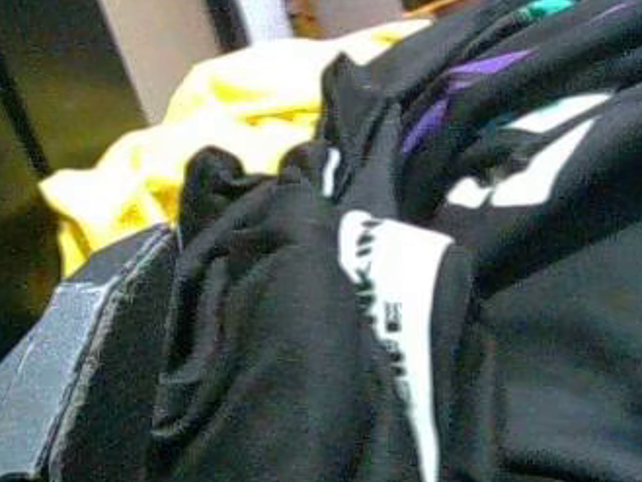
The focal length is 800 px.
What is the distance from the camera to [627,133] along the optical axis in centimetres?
16.3

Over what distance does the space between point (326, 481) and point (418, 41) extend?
200 mm

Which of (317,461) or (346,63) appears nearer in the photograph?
(317,461)

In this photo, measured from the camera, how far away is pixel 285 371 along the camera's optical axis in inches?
6.60

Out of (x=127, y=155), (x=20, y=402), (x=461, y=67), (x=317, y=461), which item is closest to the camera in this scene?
(x=20, y=402)

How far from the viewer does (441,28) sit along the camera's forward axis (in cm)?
30.9

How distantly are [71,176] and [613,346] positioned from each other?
0.256m

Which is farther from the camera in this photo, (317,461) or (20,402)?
(317,461)

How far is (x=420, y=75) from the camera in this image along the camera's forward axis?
0.271 metres

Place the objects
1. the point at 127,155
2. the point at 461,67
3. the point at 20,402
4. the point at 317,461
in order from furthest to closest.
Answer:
the point at 127,155 → the point at 461,67 → the point at 317,461 → the point at 20,402

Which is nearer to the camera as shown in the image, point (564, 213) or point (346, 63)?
point (564, 213)

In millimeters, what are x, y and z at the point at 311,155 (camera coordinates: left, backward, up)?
(3, -229, 25)

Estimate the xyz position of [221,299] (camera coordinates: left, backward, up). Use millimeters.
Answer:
(26, -212, -15)

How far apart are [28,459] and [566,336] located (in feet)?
0.358

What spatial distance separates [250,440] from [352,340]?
2.8cm

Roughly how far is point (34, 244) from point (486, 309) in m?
0.225

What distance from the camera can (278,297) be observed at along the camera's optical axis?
0.599 ft

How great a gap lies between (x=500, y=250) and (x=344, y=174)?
65 millimetres

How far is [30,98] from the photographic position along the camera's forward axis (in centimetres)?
34.4

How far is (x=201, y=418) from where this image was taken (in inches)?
7.21

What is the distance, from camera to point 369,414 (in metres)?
0.160

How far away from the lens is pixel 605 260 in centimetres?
15.6

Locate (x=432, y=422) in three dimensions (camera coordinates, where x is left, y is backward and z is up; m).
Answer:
(-0.021, -0.159, -0.035)
